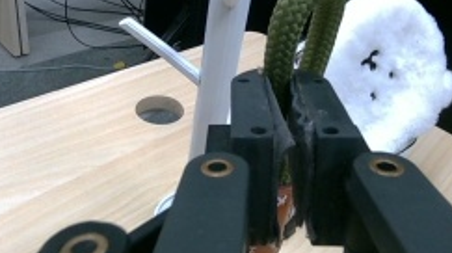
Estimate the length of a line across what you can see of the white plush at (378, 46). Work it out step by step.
Physical size ~ 12.4 cm
Opposite edges: (351, 1), (428, 128)
Apparent size = sqrt((428 - 351)**2 + (128 - 1)**2) = 149 px
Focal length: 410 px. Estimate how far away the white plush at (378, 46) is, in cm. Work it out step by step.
Depth = focal length * physical size / apparent size = 410 * 12.4 / 149 = 34.1 cm
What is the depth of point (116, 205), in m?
0.306
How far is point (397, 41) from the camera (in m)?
0.329
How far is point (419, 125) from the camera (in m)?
0.329
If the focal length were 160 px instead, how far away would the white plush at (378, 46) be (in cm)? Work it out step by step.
Depth = focal length * physical size / apparent size = 160 * 12.4 / 149 = 13.3 cm
